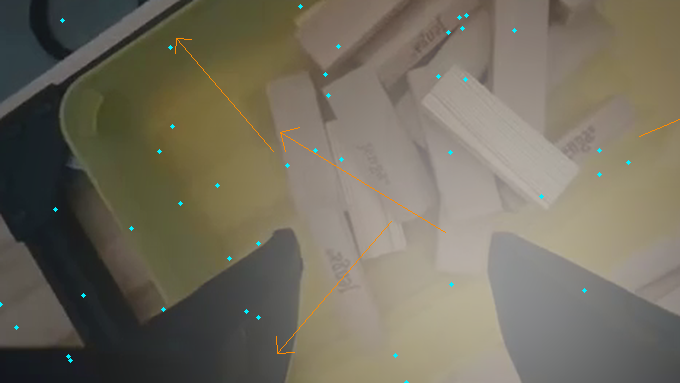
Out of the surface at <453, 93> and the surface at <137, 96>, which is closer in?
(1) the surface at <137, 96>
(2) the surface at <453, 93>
2
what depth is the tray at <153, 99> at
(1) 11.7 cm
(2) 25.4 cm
2
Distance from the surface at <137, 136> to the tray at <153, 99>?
2.1 cm
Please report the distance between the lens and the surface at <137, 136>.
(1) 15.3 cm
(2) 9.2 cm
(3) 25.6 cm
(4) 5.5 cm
3
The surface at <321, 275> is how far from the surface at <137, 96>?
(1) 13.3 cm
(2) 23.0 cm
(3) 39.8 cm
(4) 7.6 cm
1
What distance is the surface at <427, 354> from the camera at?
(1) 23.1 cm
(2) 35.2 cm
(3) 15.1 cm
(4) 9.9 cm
1
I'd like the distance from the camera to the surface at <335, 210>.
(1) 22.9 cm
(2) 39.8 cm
1
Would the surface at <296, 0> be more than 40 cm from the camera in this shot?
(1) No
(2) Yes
1
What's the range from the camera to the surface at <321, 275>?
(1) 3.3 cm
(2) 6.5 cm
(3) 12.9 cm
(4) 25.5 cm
4
